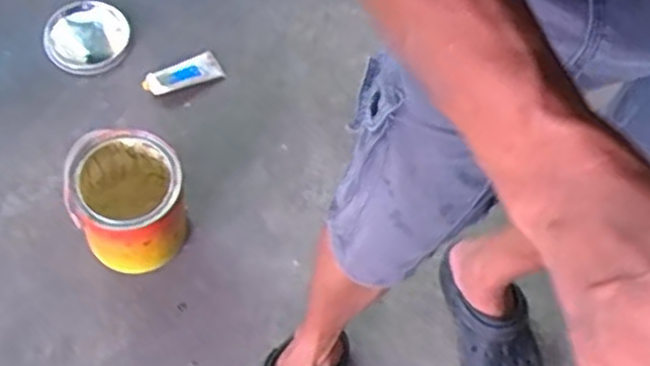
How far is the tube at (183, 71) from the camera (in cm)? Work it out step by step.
Edges: (142, 85), (220, 63)
Physical size ~ 13.9 cm
Apparent size = sqrt((220 - 142)**2 + (85 - 63)**2) = 81 px
Focal length ~ 780 px
Depth = focal length * physical size / apparent size = 780 * 13.9 / 81 = 133.9 cm
